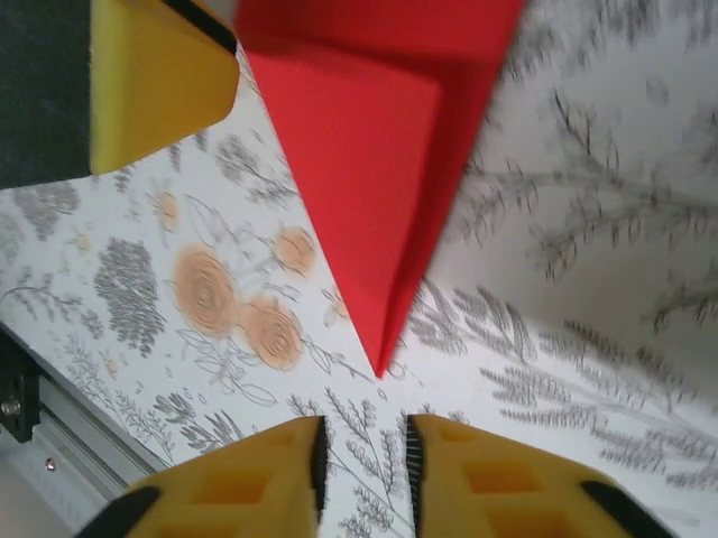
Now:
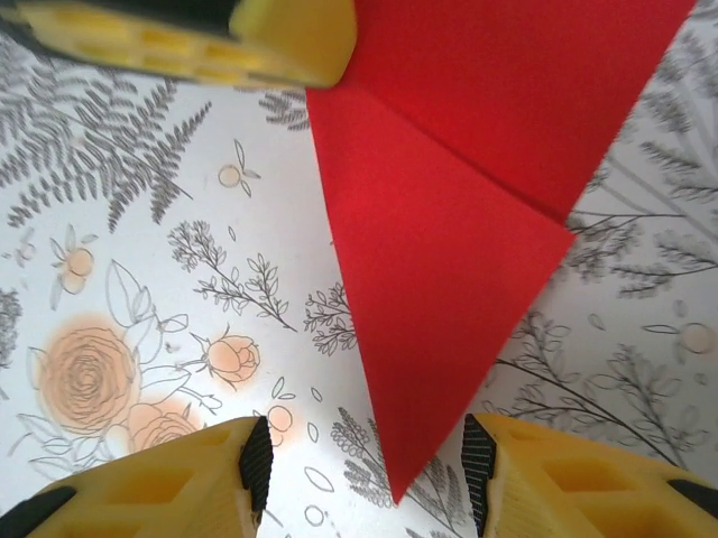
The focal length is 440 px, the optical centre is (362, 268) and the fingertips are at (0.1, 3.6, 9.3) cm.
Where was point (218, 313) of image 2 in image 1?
[270, 213]
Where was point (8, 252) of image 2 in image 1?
[126, 213]
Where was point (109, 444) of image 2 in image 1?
[235, 341]
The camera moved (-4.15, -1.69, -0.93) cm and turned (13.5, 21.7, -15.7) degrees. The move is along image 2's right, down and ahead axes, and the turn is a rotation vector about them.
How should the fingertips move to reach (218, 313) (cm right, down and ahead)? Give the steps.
Same point in image 1: (270, 213)
Lens distortion: small
Corrected for the turn = (270, 213) rotated by (-13.5, -21.7, 15.7) degrees = (82, 265)
Shift in x = 82 - 218 = -136 px
Pixels from centre = 82 - 362 = -280 px
Depth = (focal length * move right - pixels from centre * move ahead) / shift = (440 * (-4.15) - (-280) * (-0.93)) / (-136) = (-1826 - 260.4) / (-136) = -2086.4 / (-136) = 15.3 cm
Right of the camera = (x - centre x) * depth / focal length = (218 - 362) * 15.3 / 440 = -5.0 cm
Down from the camera = (y - centre y) * depth / focal length = (313 - 268) * 15.3 / 440 = 1.6 cm
Offset = (right, down, depth) - fingertips = (-5.0, 1.6, 15.3) - (0.1, 3.6, 9.3) = (-5.1, -2.0, 6.0) cm
Would the fingertips close on that exact spot? no
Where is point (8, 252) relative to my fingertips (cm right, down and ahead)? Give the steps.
Same point in image 1: (126, 213)
Lens distortion: small
Corrected for the turn = (126, 213) rotated by (-13.5, -21.7, 15.7) degrees = (-127, 206)
Shift in x = -127 - 8 = -135 px
Pixels from centre = -127 - 362 = -489 px
Depth = (focal length * move right - pixels from centre * move ahead) / shift = (440 * (-4.15) - (-489) * (-0.93)) / (-135) = (-1826 - 454.77) / (-135) = -2280.77 / (-135) = 16.9 cm
Right of the camera ~ -13.8 cm
Down from the camera ~ -0.6 cm
Offset = (right, down, depth) - fingertips = (-13.8, -0.6, 16.9) - (0.1, 3.6, 9.3) = (-13.9, -4.2, 7.6) cm
Would the fingertips close on that exact spot? no
